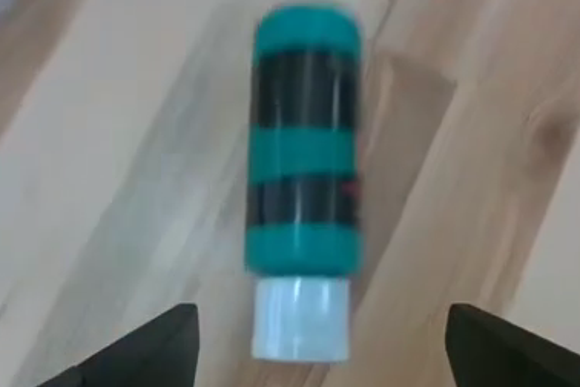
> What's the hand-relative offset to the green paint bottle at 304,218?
left by 0.6cm, up by 1.6cm and forward by 2.7cm
